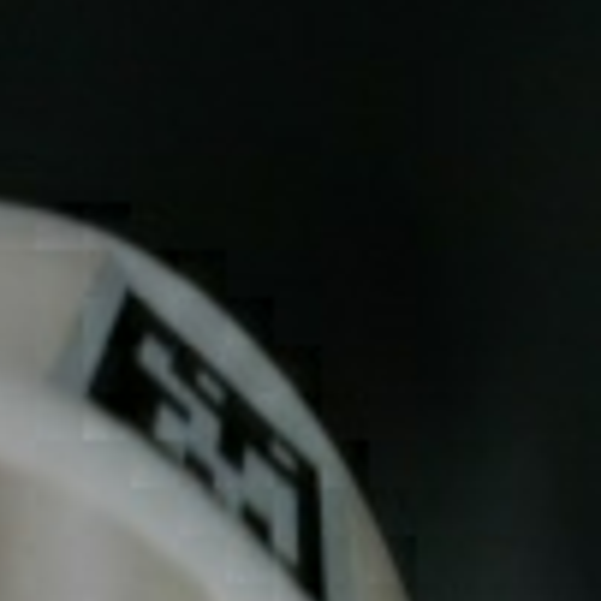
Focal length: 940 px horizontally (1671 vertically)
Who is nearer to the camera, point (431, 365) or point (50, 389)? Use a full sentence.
The nearer to the camera, of point (431, 365) and point (50, 389), is point (50, 389).

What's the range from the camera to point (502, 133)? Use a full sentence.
Measured from the camera, point (502, 133) is 9.2 centimeters away.

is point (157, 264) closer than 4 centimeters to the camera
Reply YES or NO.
NO

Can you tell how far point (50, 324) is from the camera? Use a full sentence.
The distance between the camera and point (50, 324) comes out to 7.4 centimeters.

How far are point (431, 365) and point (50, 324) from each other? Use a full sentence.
The straight-line distance between point (431, 365) and point (50, 324) is 3.9 centimeters.

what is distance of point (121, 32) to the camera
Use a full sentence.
From where the picture was taken, point (121, 32) is about 9.1 centimeters away.

